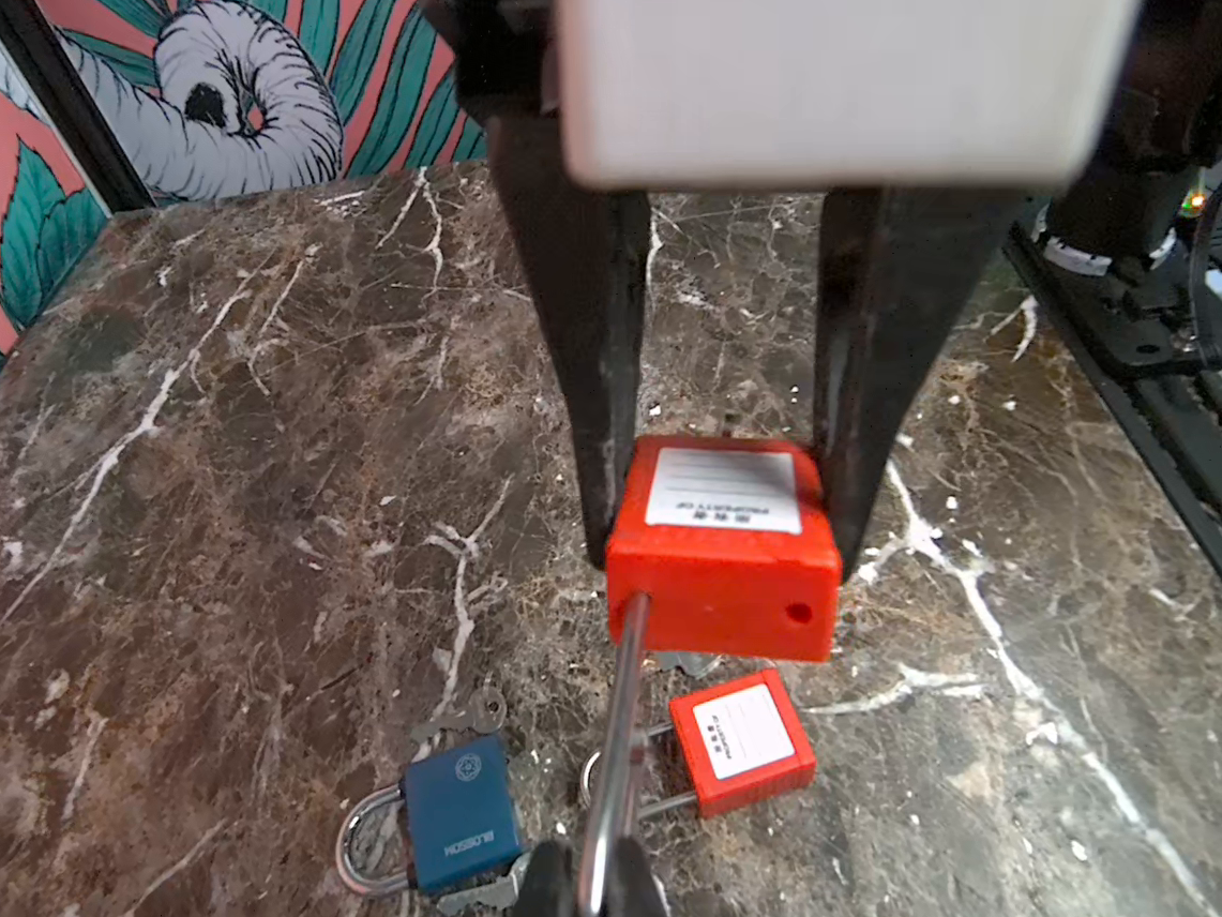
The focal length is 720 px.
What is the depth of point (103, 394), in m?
0.501
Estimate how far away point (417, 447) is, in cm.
42.5
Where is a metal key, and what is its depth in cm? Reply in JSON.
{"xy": [489, 891], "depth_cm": 26.4}
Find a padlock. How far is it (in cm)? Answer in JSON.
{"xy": [453, 793], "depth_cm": 28.0}
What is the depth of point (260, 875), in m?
0.286
